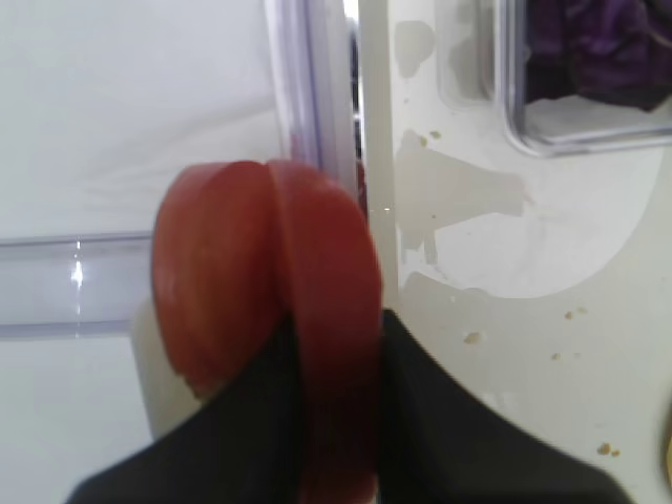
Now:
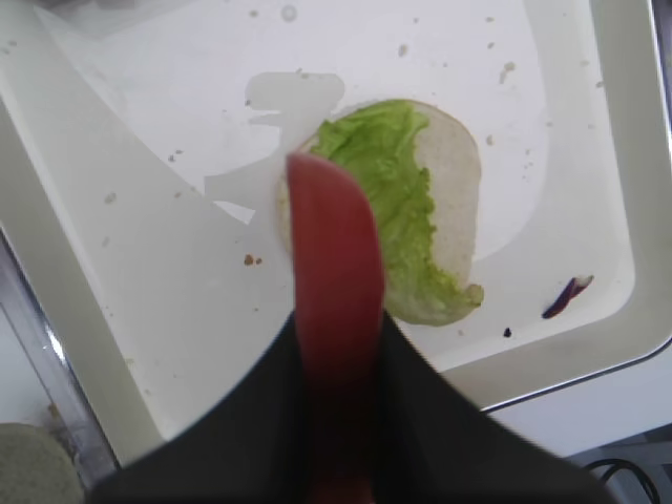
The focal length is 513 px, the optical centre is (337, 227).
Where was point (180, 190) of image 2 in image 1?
[560, 352]
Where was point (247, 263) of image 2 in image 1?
[601, 451]
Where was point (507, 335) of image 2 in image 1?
out of view
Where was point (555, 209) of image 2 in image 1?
out of view
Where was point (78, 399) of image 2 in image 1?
out of view
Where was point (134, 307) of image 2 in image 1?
hidden
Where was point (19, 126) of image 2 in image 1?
[401, 232]
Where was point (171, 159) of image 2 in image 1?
[569, 315]
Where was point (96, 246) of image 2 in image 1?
hidden
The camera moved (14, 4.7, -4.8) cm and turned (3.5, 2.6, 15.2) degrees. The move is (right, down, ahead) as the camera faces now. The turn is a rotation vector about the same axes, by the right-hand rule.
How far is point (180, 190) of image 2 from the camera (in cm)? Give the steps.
Match in image 1: (560, 352)
Lens distortion: small
Without the rotation = (560, 352) rotated by (-3.5, -2.6, -15.2) degrees = (564, 323)
Shift in x = 564 - 180 = 384 px
Pixels from centre = 564 - 337 = 227 px
Depth = (focal length * move right - pixels from centre * move ahead) / shift = (513 * 14 - 227 * (-4.8)) / 384 = (7182 - (-1089.6)) / 384 = 8271.6 / 384 = 21.5 cm
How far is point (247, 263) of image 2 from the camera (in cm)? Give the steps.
Match in image 1: (601, 451)
Lens distortion: small
Without the rotation = (601, 451) rotated by (-3.5, -2.6, -15.2) degrees = (631, 408)
Shift in x = 631 - 247 = 384 px
Pixels from centre = 631 - 337 = 294 px
Depth = (focal length * move right - pixels from centre * move ahead) / shift = (513 * 14 - 294 * (-4.8)) / 384 = (7182 - (-1411.2)) / 384 = 8593.2 / 384 = 22.4 cm
